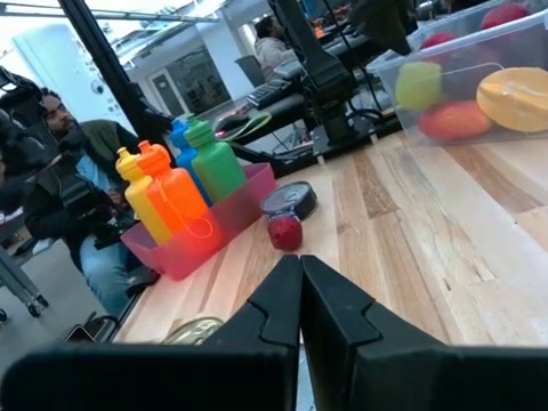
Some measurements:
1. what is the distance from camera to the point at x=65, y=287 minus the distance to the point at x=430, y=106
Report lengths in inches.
The point at x=65, y=287 is 110.6 inches farther back.
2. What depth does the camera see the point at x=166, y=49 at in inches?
Roughly 205.2 inches from the viewpoint.
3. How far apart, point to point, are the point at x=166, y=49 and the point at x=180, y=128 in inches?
Somewhere around 204.3 inches.
